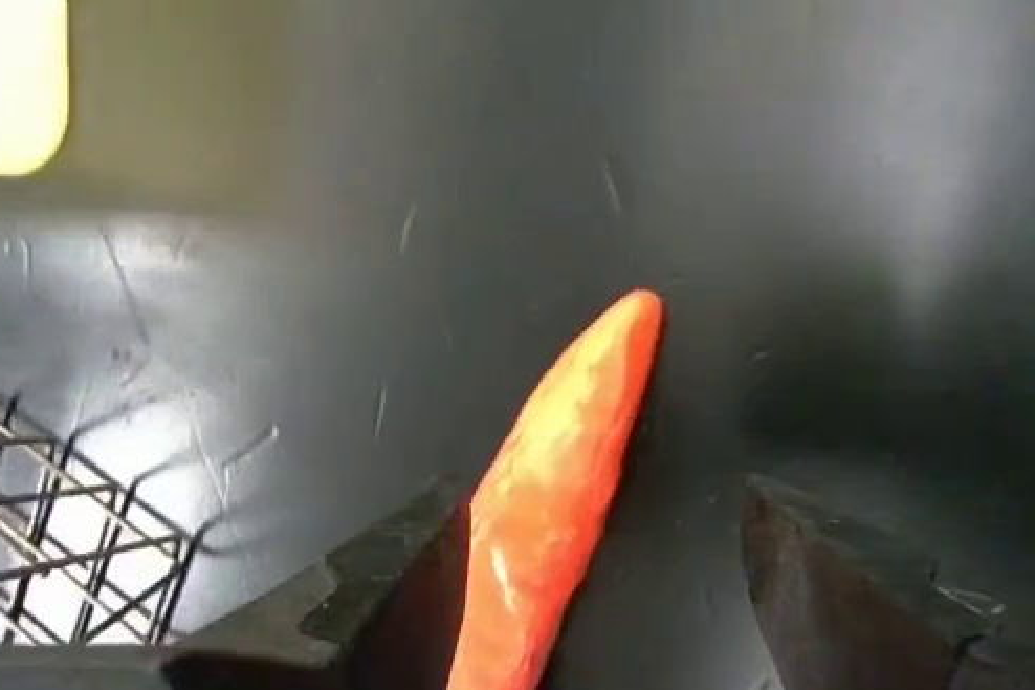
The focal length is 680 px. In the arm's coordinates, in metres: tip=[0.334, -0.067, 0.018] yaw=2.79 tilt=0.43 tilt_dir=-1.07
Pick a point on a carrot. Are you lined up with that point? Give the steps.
Carrot: pixel (549, 481)
Spot straight below the gripper: (640, 471)
Offset right in the image ~ -0.014 m
Offset up in the image ~ 0.000 m
Image right, in the arm's axes = (cos(yaw), sin(yaw)) = (cos(2.79), sin(2.79)) = (-0.939, 0.344)
Image up, in the arm's axes = (-sin(yaw), cos(yaw)) = (-0.344, -0.939)
Move = offset right * image right + offset up * image up = -0.014 * (-0.939, 0.344) + 0.000 * (-0.344, -0.939) = (0.013, -0.005) m
Goal = tip + move = (0.334, -0.067) + (0.013, -0.005) = (0.347, -0.072) m
Length of the move = sqrt(0.013**2 + (-0.005)**2) = 0.014 m
Lined up (within 0.02 m)? 0.014 < 0.02, so yes
